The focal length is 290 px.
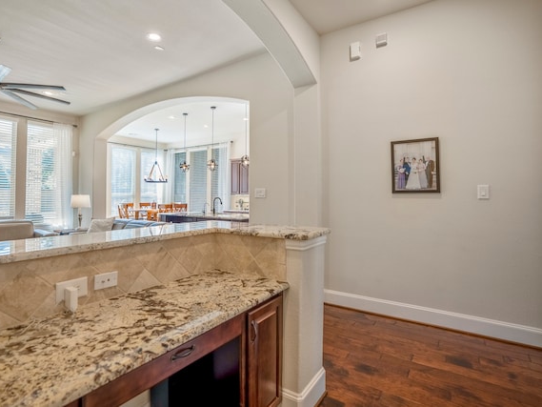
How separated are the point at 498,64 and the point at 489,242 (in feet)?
4.84

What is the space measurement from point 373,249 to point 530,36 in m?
2.13

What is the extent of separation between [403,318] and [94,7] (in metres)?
4.17

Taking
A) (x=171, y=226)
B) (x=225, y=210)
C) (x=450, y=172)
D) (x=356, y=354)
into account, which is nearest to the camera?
(x=171, y=226)

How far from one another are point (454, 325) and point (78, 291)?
114 inches

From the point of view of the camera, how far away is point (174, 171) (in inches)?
378

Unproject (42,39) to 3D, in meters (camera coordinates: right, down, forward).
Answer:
(-2.59, -1.85, 3.25)

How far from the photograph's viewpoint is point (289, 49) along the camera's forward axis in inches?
109

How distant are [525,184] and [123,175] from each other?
9019mm

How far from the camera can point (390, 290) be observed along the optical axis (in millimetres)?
2927

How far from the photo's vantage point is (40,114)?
5.79 metres

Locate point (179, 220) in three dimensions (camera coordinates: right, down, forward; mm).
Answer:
(-1828, 343, 5807)

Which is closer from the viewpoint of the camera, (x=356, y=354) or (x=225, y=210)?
(x=356, y=354)

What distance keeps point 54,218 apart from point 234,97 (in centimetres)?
492

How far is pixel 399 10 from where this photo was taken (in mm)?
2853

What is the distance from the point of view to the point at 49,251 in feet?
3.38

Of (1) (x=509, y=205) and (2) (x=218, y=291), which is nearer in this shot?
(2) (x=218, y=291)

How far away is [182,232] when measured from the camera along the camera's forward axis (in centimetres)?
154

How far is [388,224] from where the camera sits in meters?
2.93

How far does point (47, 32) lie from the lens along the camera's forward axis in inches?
123

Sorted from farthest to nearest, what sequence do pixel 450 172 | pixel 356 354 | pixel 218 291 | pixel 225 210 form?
pixel 225 210, pixel 450 172, pixel 356 354, pixel 218 291

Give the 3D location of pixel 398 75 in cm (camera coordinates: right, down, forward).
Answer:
(122, -123, 285)
